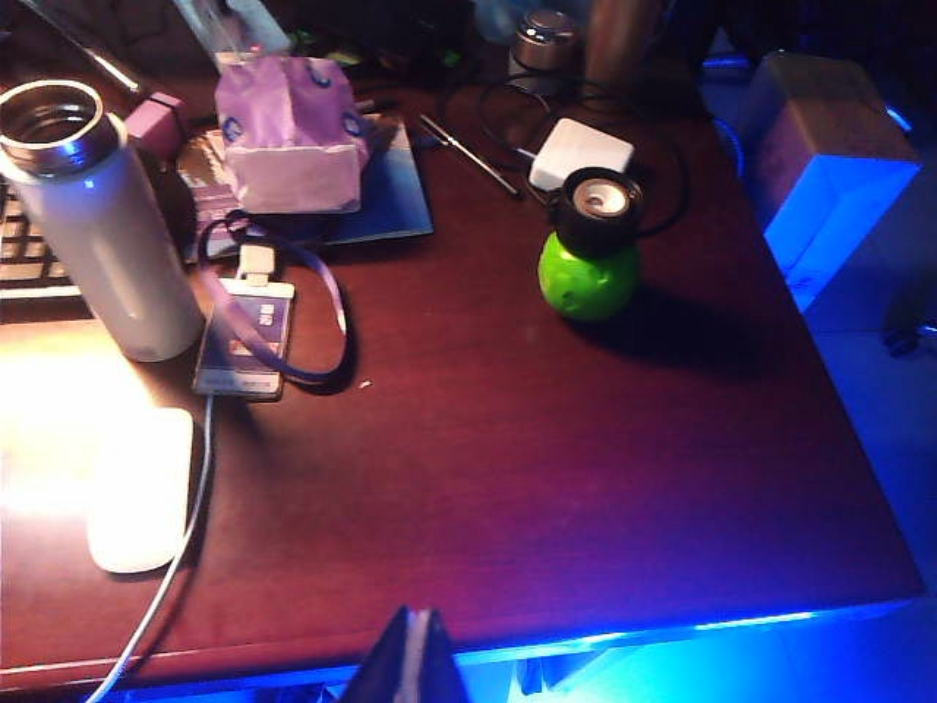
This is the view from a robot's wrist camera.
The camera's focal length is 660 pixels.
sensor-to-green apple distance: 502 mm
the white mouse maximum length: 112 mm
object width the white mouse: 67 mm
